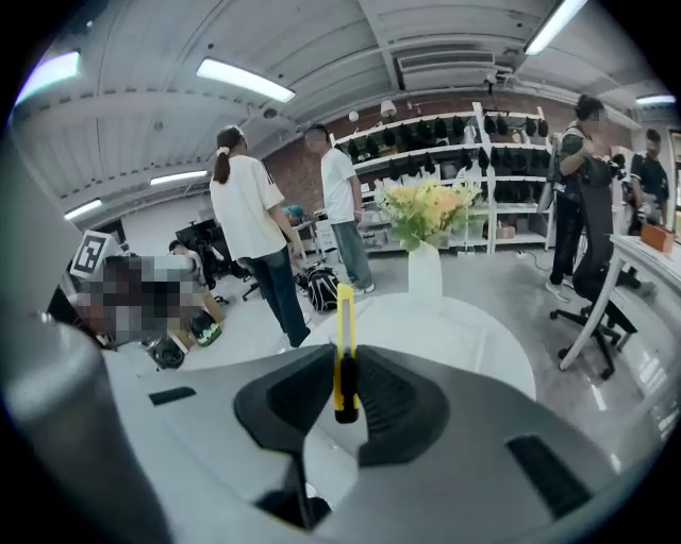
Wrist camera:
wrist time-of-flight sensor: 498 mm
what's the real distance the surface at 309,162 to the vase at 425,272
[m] approx. 3.42 metres
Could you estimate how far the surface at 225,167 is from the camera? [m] approx. 0.69 metres
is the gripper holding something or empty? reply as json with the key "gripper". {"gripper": "holding something"}
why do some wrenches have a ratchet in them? it lets you keep turning a bolt without taking the wrench off and repositioning it each time.
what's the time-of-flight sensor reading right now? 498 mm
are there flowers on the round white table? yes, there's a bunch of flowers on the table.
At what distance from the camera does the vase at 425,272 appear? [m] approx. 0.30 metres
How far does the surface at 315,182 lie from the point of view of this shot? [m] approx. 2.97 metres
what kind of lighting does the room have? bright ceiling strip lights
